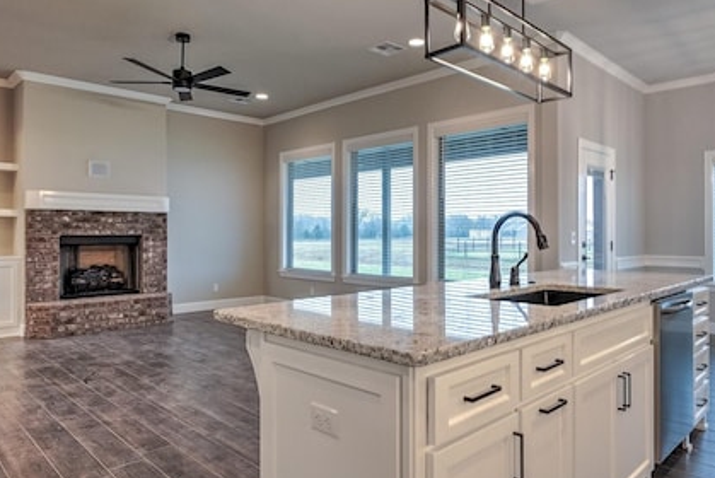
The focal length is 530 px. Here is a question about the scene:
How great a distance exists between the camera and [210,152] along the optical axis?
8.14m

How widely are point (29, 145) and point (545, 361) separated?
644 centimetres

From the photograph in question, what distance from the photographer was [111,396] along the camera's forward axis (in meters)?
4.03

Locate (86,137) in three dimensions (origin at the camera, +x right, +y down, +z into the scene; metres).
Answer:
(-3.29, -1.24, 6.64)

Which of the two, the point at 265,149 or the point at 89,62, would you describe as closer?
the point at 89,62

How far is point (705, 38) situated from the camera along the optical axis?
4753 millimetres

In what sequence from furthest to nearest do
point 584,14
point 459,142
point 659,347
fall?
point 459,142 > point 584,14 > point 659,347

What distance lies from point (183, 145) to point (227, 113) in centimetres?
86

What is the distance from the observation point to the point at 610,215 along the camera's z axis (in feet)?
18.1

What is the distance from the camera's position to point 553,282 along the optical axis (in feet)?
9.51

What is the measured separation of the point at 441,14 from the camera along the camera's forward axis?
14.5ft

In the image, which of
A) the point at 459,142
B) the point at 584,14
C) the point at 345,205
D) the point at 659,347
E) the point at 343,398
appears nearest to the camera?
the point at 343,398

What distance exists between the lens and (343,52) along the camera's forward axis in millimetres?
5346

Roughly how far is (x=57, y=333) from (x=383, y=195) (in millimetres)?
4117

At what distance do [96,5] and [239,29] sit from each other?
3.71 ft

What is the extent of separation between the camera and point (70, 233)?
6.52 metres

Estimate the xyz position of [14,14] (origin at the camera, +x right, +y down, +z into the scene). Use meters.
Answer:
(-2.86, -1.88, 4.60)

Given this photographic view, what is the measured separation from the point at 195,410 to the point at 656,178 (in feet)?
19.0

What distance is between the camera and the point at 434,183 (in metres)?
5.95

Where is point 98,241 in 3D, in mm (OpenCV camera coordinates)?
(-3272, 33, 6914)

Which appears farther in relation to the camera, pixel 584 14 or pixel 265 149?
pixel 265 149

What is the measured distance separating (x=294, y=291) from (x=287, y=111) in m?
2.71

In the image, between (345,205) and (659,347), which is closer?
(659,347)
